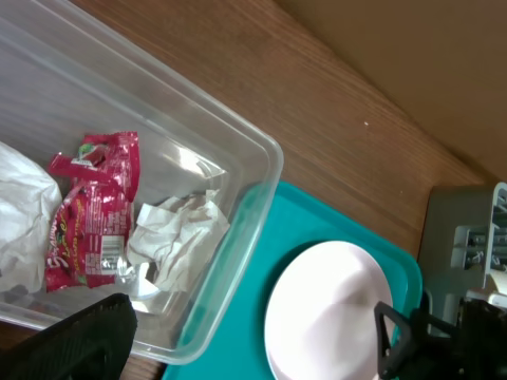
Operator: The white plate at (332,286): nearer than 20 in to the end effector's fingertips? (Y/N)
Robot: Y.
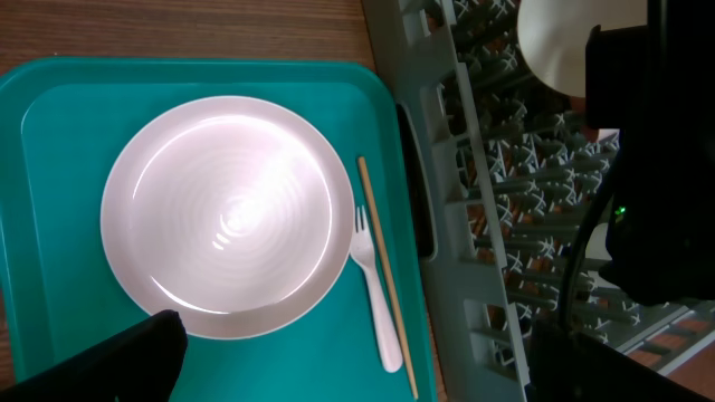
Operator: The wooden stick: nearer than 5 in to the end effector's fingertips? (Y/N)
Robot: N.
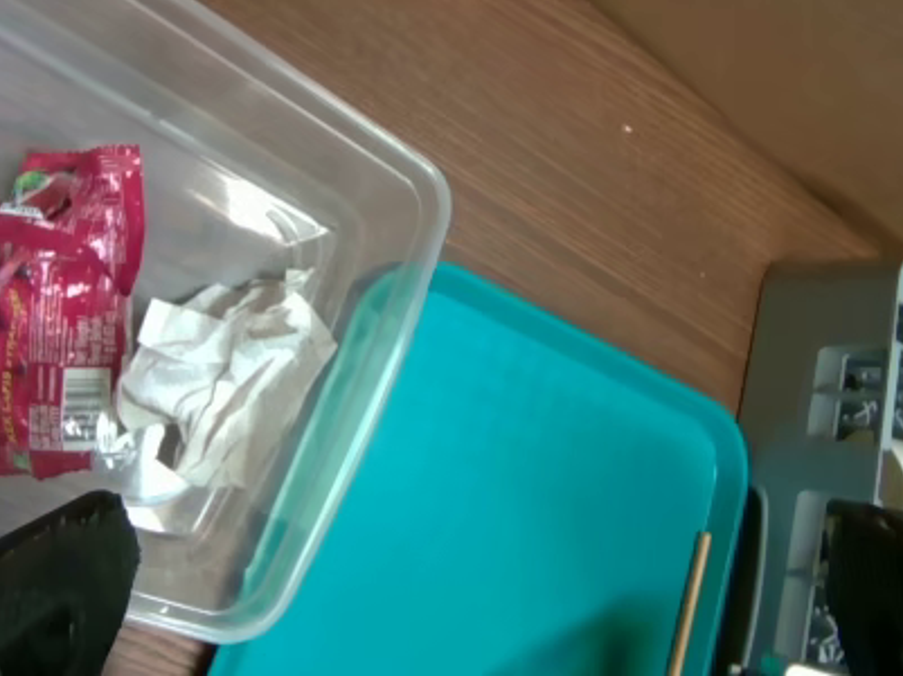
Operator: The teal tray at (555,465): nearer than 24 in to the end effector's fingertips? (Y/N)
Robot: Y.
